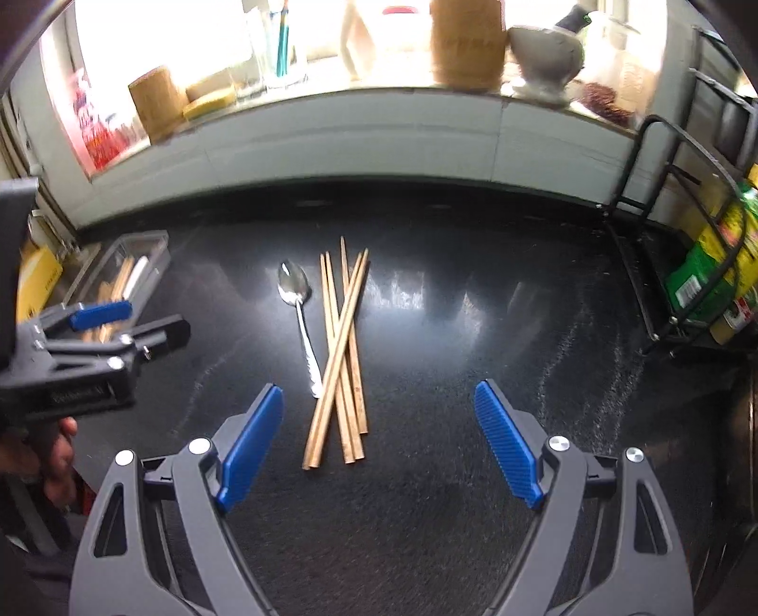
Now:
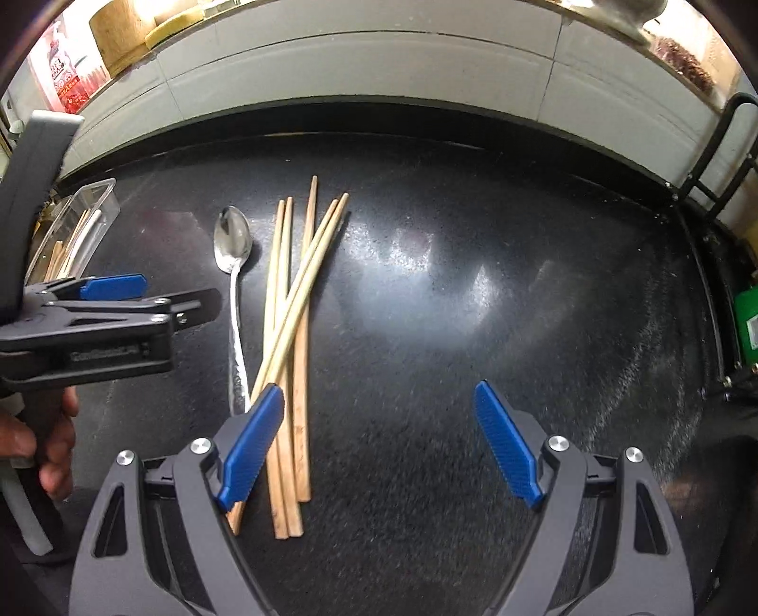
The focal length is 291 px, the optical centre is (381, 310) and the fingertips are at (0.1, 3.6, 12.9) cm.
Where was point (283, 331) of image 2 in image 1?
[338, 345]
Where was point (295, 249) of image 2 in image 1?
[338, 288]
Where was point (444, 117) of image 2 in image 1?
[425, 188]
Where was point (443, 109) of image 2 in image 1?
[423, 182]
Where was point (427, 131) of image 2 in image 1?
[414, 198]
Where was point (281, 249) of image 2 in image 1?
[329, 288]
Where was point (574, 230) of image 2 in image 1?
[534, 256]
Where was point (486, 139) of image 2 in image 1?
[456, 200]
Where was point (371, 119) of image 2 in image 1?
[373, 191]
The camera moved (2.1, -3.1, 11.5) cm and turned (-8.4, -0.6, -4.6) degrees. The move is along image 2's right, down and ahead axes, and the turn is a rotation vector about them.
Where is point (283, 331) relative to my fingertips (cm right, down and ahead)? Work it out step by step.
In image 1: (338, 345)
Lens distortion: too large to triangulate
Depth by eye ≈ 16.1 cm
Right of the camera ≈ -5.7 cm
Down from the camera ≈ 1.2 cm
Offset = (right, down, depth) - fingertips = (-5.7, 1.2, 16.1) - (0.1, 3.6, 12.9) = (-5.8, -2.4, 3.2) cm
Is that point where the fingertips would close? no
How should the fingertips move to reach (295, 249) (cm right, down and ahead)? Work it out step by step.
In image 1: (338, 288)
Lens distortion: too large to triangulate
Depth by eye ≈ 20.1 cm
Right of the camera ≈ -6.2 cm
Down from the camera ≈ -4.4 cm
Offset = (right, down, depth) - fingertips = (-6.2, -4.4, 20.1) - (0.1, 3.6, 12.9) = (-6.3, -8.0, 7.2) cm
Is that point where the fingertips would close? no
